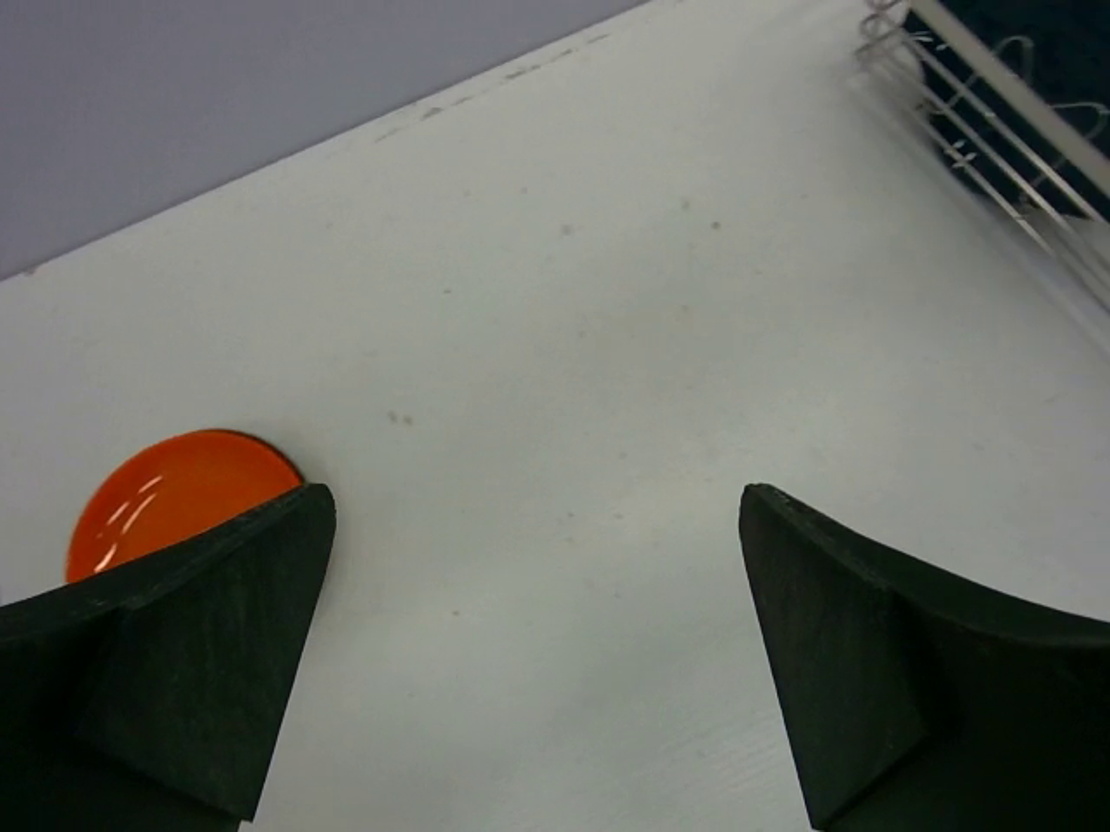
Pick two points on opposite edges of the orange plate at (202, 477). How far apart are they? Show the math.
Real span ~ 13.5 cm
Opposite edges: (73, 535), (270, 447)
Span in pixels = sqrt((270 - 73)**2 + (535 - 447)**2) = 216 px
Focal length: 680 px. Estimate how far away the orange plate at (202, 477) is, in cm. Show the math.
Depth = focal length * real span / span in pixels = 680 * 13.5 / 216 = 42.5 cm
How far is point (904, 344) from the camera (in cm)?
45.9
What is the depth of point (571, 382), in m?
0.462
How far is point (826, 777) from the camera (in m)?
0.103
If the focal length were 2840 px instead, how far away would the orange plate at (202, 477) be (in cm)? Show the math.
Depth = focal length * real span / span in pixels = 2840 * 13.5 / 216 = 177.5 cm
